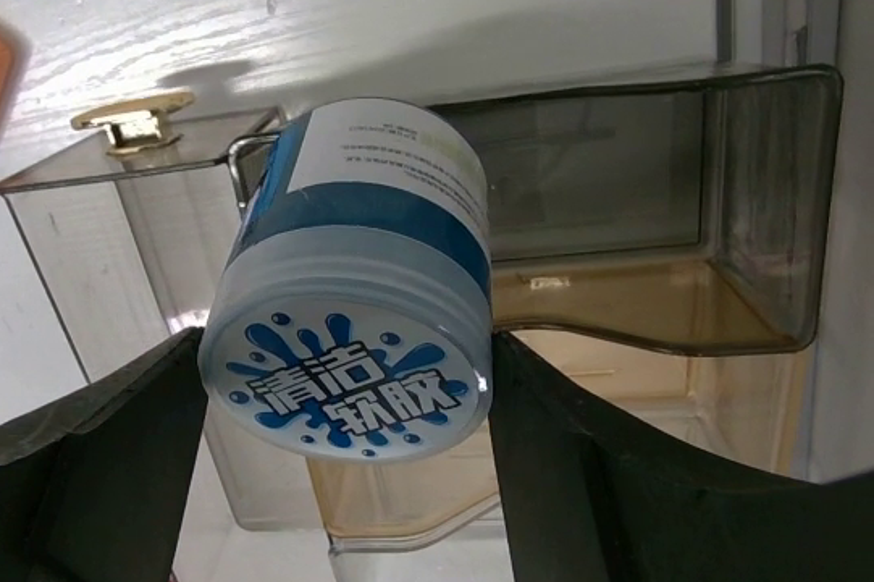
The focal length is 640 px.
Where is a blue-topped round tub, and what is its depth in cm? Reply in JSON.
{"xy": [348, 367], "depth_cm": 12.6}
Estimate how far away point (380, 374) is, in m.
0.126
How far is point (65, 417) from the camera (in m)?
0.091
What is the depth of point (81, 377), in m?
0.310
